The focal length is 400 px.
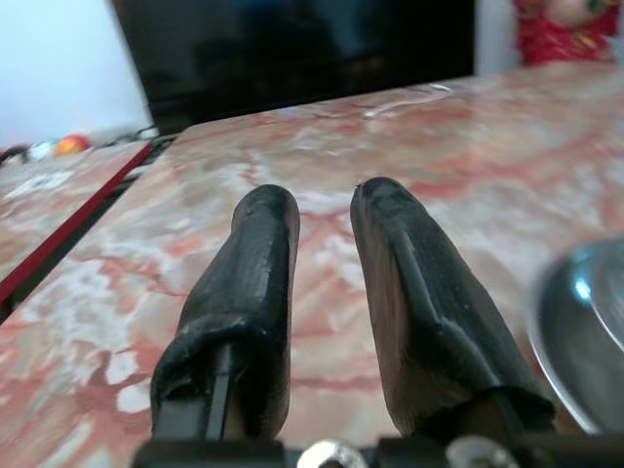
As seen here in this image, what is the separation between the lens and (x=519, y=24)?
118.9cm

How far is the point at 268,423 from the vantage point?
7.5 cm

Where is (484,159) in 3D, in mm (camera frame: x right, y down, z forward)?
(211, -84, 469)

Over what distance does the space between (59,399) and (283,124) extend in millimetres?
613

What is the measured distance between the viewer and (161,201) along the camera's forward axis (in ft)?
1.730

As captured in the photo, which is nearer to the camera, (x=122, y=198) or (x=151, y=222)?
(x=151, y=222)

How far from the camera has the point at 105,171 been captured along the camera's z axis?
0.764 metres

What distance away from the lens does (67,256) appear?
43.3 cm

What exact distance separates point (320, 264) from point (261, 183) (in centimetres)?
21.3

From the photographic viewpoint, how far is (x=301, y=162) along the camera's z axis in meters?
0.558

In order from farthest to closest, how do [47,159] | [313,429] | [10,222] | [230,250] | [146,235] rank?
[47,159] > [10,222] > [146,235] > [313,429] > [230,250]

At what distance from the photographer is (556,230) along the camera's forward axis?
0.321 meters

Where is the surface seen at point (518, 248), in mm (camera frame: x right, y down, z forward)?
(167, 16, 310)

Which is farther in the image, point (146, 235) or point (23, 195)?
point (23, 195)

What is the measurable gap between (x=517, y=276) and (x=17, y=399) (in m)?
0.361

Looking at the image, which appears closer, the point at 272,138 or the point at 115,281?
the point at 115,281

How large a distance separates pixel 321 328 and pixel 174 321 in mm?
119

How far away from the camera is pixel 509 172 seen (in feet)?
1.406

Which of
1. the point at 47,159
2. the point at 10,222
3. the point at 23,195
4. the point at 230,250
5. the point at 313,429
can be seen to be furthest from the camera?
the point at 47,159

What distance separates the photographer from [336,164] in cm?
53.1

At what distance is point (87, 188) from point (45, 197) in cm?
7.4

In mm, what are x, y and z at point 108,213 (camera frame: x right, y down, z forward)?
(-273, -21, 525)
